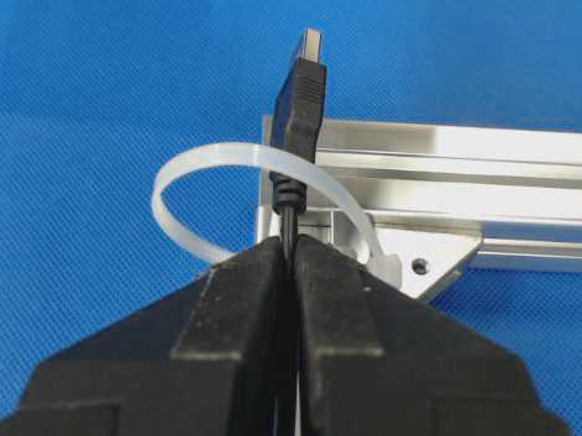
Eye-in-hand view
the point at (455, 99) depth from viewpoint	25.6 cm.
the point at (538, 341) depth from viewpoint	21.5 cm.
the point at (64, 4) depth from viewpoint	26.6 cm.
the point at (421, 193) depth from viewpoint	20.4 cm.
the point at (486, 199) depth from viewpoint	20.3 cm.
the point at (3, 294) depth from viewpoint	21.3 cm.
